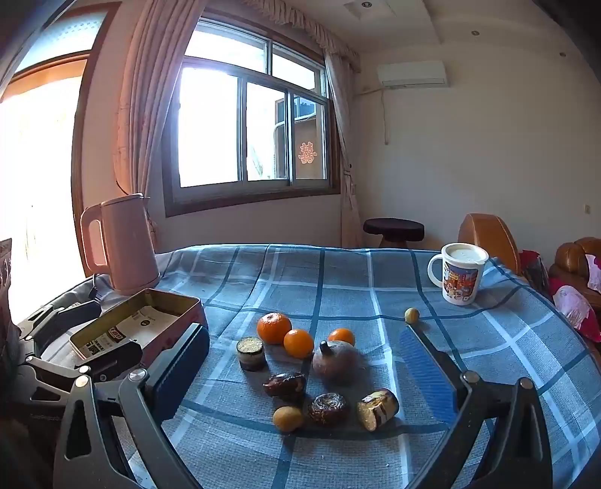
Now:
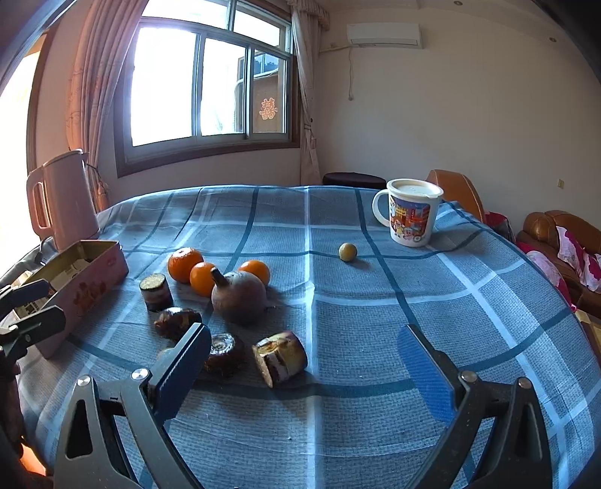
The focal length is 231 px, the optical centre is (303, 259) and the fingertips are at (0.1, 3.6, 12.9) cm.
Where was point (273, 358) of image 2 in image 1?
[378, 410]
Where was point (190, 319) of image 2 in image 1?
[302, 382]
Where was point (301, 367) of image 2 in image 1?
[393, 414]
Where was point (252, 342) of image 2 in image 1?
[355, 398]
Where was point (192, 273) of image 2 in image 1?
[287, 338]
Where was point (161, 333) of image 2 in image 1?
[270, 392]
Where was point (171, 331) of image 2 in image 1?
[282, 392]
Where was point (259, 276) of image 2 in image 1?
[351, 343]
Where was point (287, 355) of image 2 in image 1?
[387, 407]
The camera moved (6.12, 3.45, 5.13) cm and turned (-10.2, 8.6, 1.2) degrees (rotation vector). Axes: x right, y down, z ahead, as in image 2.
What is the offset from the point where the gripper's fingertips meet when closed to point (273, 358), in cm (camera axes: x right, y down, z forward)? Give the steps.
Match in image 1: (378, 410)
Lens distortion: too large to triangulate
Depth by eye: about 13.9 cm
Right of the camera: about -2.0 cm
Down from the camera: about 6.4 cm
From the fingertips = (right, down, depth) - fingertips = (-2.0, 6.4, 13.9) - (0.1, 3.6, 12.9) = (-2.1, 2.8, 1.0) cm
Between the fingers? no
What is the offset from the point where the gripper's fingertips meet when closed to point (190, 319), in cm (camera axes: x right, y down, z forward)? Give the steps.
Match in image 1: (302, 382)
Lens distortion: too large to triangulate
Depth by eye: about 16.8 cm
Right of the camera: about -9.2 cm
Down from the camera: about 4.9 cm
From the fingertips = (right, down, depth) - fingertips = (-9.2, 4.9, 16.8) - (0.1, 3.6, 12.9) = (-9.3, 1.3, 3.9) cm
Between the fingers? no
